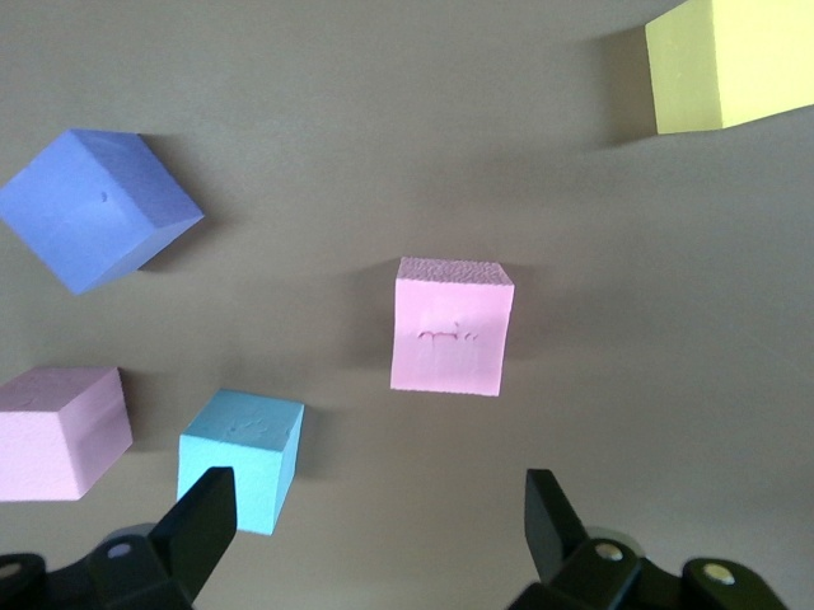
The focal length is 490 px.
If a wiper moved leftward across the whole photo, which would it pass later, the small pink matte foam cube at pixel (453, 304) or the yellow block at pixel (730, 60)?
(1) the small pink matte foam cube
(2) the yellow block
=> (1) the small pink matte foam cube
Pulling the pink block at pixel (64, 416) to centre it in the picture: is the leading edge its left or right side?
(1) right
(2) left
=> (1) right
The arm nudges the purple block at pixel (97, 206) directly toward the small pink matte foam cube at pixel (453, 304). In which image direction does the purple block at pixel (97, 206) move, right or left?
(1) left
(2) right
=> (2) right
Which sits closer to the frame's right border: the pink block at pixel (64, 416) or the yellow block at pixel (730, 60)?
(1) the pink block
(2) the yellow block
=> (2) the yellow block
